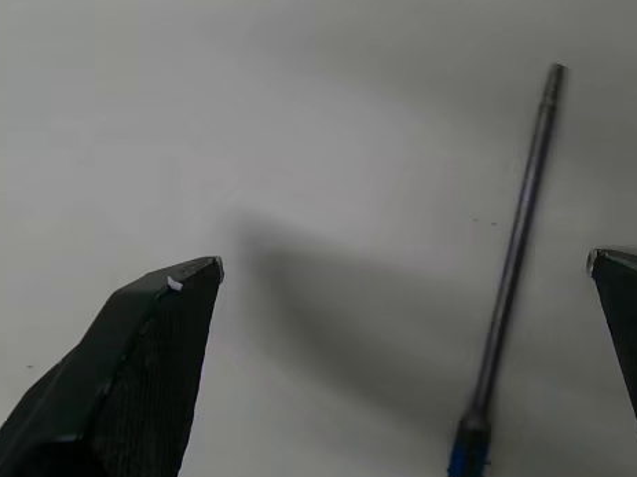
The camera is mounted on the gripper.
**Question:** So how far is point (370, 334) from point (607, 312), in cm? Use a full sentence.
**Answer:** Measured point to point, point (370, 334) and point (607, 312) are 4.5 cm apart.

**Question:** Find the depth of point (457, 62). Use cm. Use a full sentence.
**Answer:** Relative to the camera, point (457, 62) sits at a depth of 10.1 cm.

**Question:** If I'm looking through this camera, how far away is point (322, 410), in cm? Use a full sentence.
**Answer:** From the look of it, point (322, 410) is 11.4 cm from the camera.

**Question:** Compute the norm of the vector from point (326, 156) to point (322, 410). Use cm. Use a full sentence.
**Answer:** Point (326, 156) and point (322, 410) are 5.3 cm apart.

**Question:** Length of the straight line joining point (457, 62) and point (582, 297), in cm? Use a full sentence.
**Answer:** The Euclidean distance from point (457, 62) to point (582, 297) measures 5.1 cm.

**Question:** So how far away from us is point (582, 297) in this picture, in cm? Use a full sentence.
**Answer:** In this image, the depth of point (582, 297) is roughly 10.1 cm.

